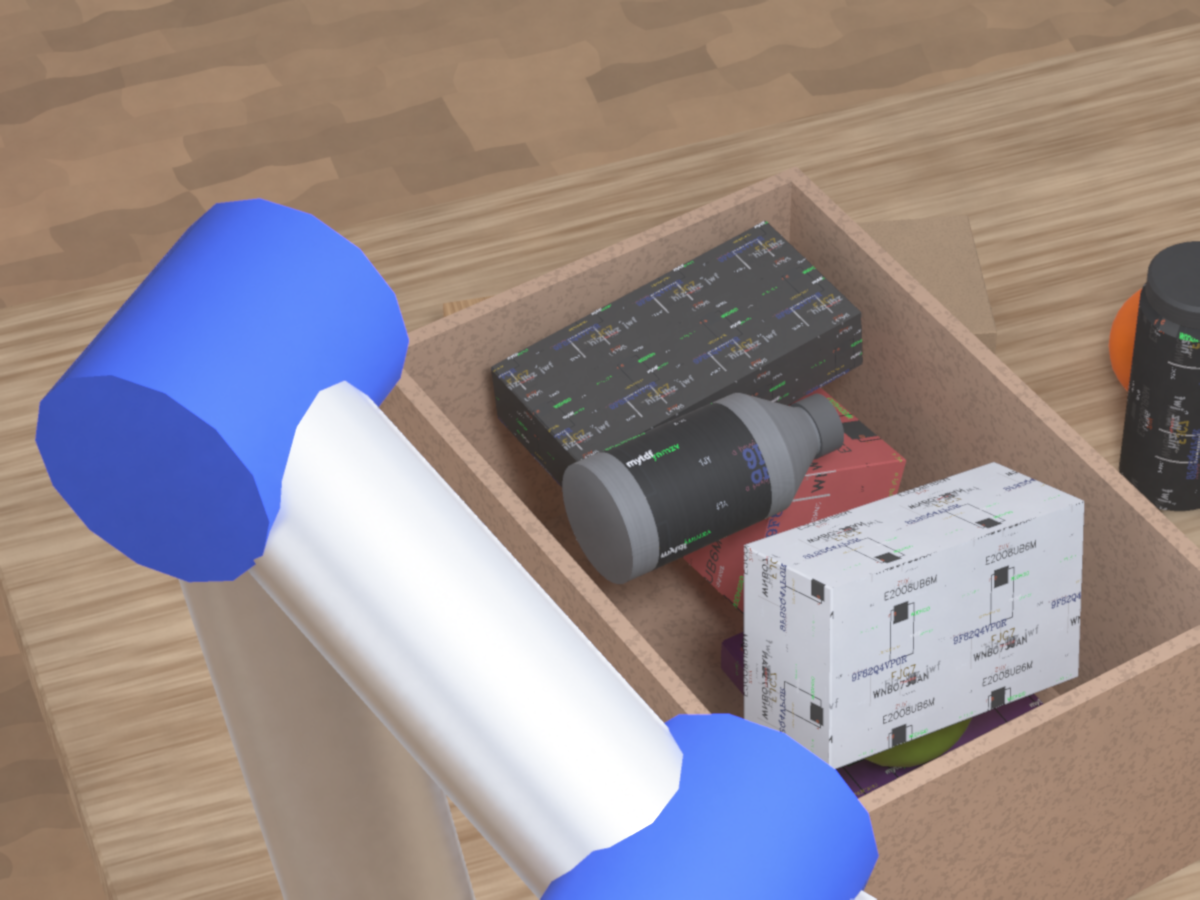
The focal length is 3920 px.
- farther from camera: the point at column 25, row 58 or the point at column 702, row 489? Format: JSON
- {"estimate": "point at column 25, row 58"}
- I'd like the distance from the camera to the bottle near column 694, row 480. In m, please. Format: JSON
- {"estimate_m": 1.88}
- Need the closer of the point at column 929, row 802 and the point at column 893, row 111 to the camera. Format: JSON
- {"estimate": "point at column 929, row 802"}
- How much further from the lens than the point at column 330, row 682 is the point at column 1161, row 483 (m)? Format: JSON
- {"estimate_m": 0.66}
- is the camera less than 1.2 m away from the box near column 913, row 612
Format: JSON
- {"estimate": false}
